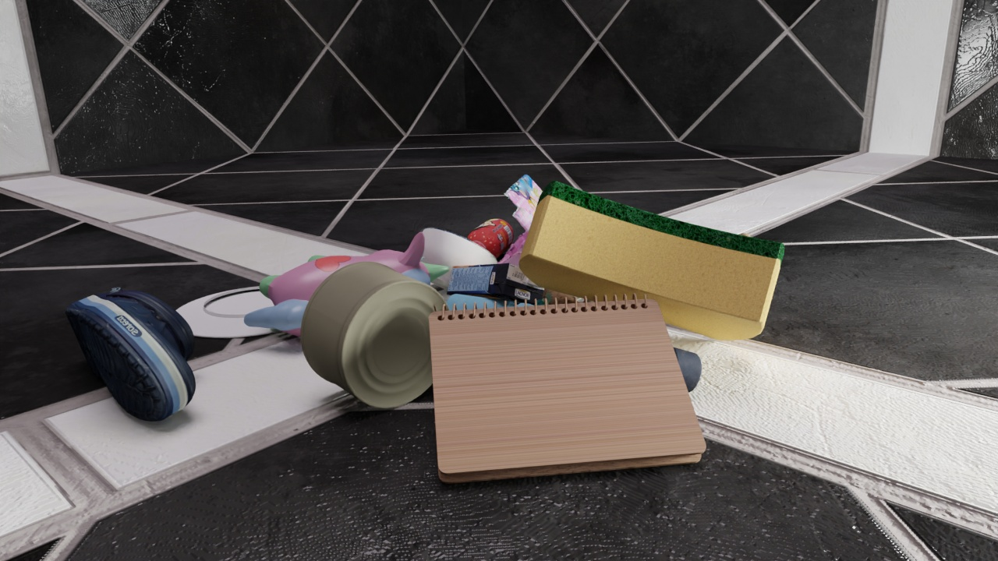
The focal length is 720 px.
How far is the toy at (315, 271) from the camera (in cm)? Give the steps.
Edge pixels: (244, 320), (423, 250)
Real size ≈ 23.2 cm
Size in the image = √((423 - 244)² + (320 - 250)²) = 192 px
Depth = focal length × real size / size in the image = 720 × 23.2 / 192 = 87.0 cm
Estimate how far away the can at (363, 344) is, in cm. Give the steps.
Edge pixels: (374, 262), (374, 407)
Real size ≈ 14.0 cm
Size in the image = 407 - 262 = 145 px
Depth = focal length × real size / size in the image = 720 × 14.0 / 145 = 69.5 cm
